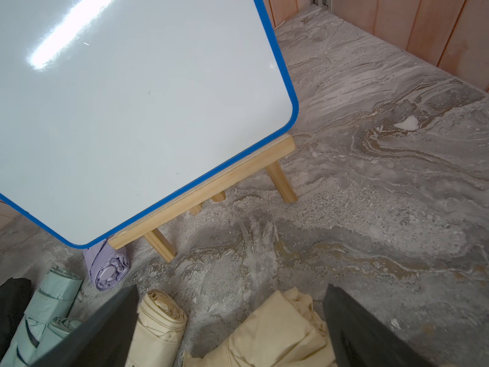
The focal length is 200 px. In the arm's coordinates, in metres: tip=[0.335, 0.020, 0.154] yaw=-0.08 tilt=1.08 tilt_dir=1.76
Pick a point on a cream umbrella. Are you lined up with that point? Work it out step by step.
Cream umbrella: pixel (281, 330)
Going straight down, the gripper lands at: (283, 306)
Error right in the image ≈ -0.002 m
Error up in the image ≈ -0.014 m
Image right, in the arm's axes = (cos(yaw), sin(yaw)) = (cos(-0.08), sin(-0.08)) = (0.997, -0.080)
Image up, in the arm's axes = (-sin(yaw), cos(yaw)) = (0.080, 0.997)
Move = error right × image right + error up × image up = -0.002 × (0.997, -0.080) + (-0.014) × (0.080, 0.997) = (-0.003, -0.014) m
Goal = tip + move = (0.335, 0.020) + (-0.003, -0.014) = (0.332, 0.006) m
Length of the move = √((-0.003)² + (-0.014)²) = 0.014 m
Lined up (within 0.02 m)? 0.014 < 0.02, so yes
